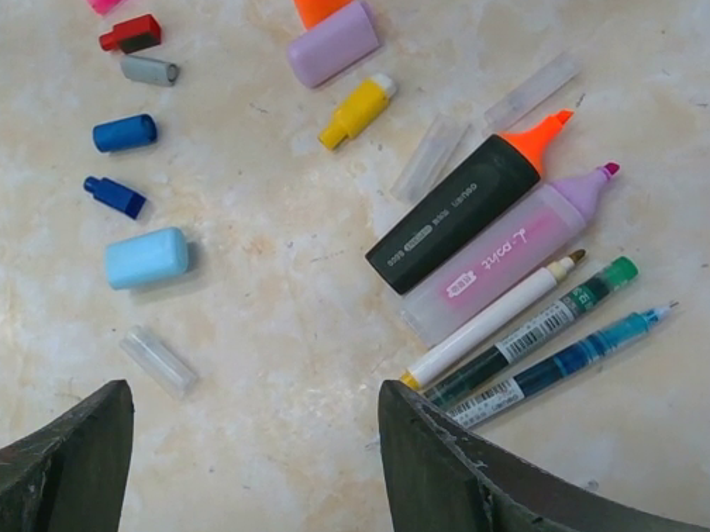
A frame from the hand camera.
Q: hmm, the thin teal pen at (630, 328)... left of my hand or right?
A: Right, no doubt.
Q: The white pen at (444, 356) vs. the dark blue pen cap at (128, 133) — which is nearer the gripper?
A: The white pen.
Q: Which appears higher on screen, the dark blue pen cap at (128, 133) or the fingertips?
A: The dark blue pen cap at (128, 133) is higher in the image.
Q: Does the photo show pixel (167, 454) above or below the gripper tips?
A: In the photo, pixel (167, 454) is below the gripper tips.
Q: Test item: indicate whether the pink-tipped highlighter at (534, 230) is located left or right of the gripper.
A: Right, no doubt.
